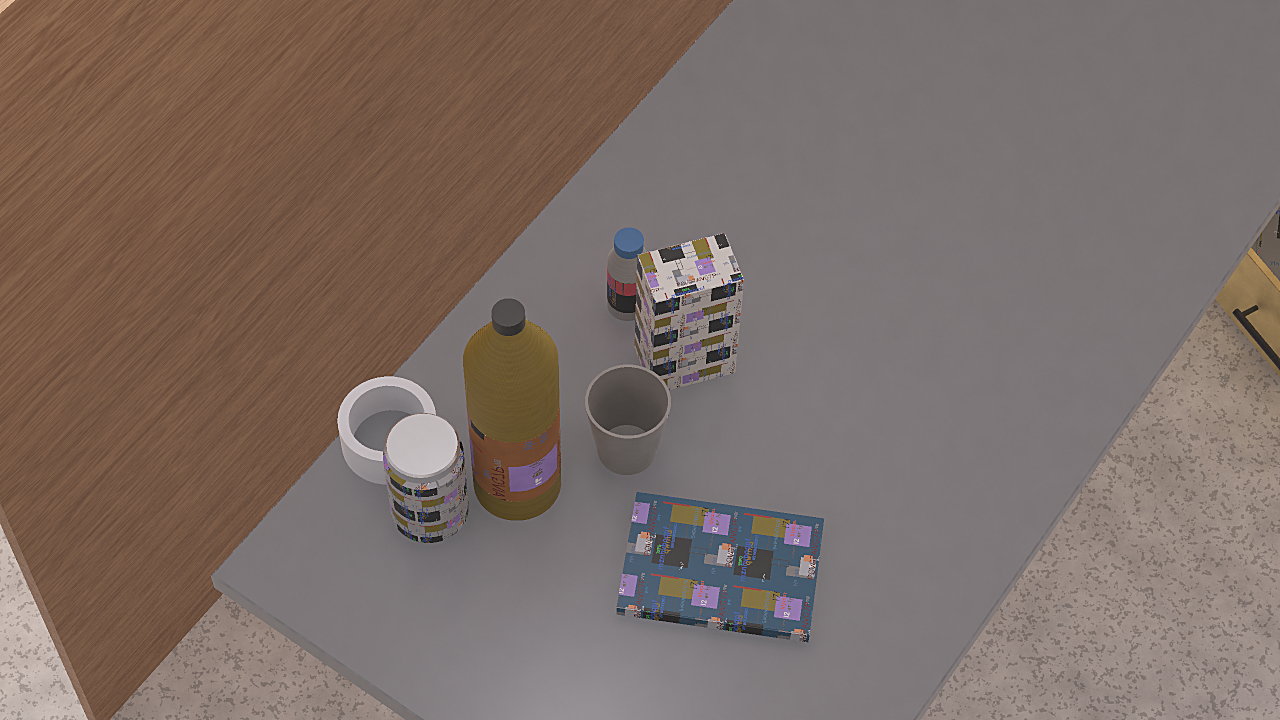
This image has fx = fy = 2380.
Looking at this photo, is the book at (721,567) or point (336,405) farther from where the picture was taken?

Point (336,405)

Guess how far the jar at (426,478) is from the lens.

Approx. 224 centimetres

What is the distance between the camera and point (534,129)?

Approx. 329 centimetres

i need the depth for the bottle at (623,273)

Approx. 242 centimetres

